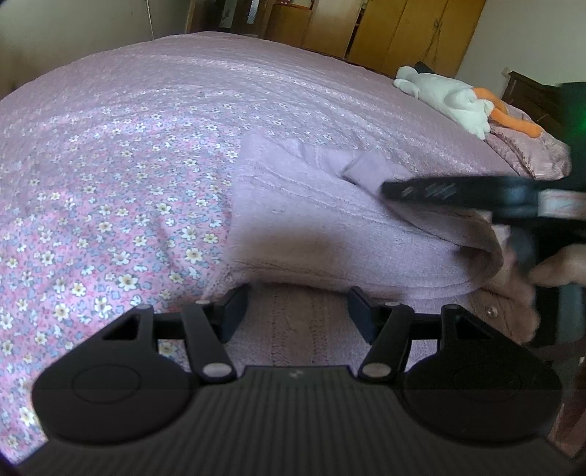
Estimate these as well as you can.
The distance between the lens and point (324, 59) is 102.4 centimetres.
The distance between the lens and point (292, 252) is 17.4 centimetres.
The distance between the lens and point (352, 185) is 24.6 centimetres.
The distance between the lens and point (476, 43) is 190.7 centimetres.
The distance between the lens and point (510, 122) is 83.3 centimetres.
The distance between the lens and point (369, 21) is 202.3 centimetres.
